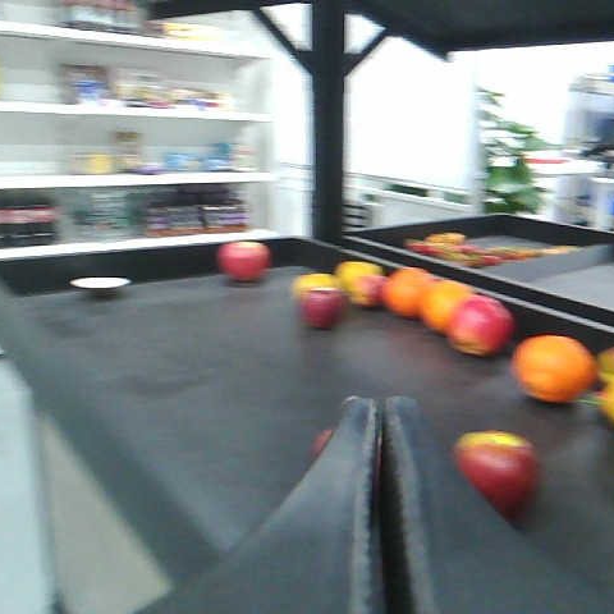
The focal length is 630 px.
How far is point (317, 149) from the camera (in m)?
1.498
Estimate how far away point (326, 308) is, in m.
1.075
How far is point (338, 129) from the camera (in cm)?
149.1
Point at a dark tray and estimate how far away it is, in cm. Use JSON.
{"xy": [191, 386], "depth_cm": 83.9}
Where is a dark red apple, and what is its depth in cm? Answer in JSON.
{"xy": [480, 329], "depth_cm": 96.8}
